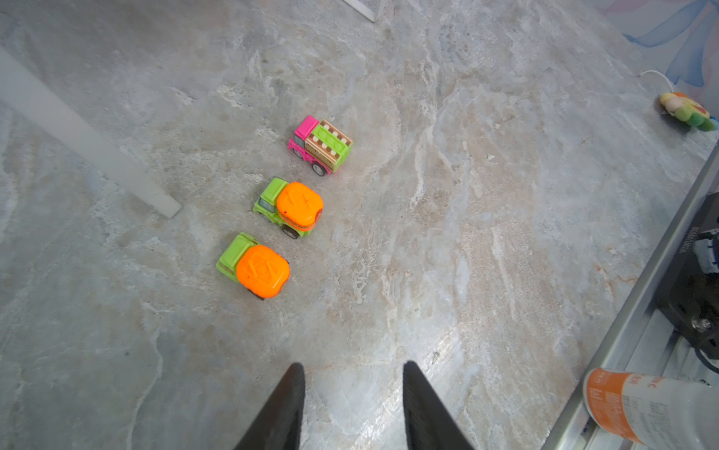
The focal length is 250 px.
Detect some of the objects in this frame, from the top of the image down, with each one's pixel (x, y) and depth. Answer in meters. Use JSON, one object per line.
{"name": "pink and green toy truck", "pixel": [321, 144], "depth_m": 0.191}
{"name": "green and orange toy truck", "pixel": [264, 272], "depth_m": 0.151}

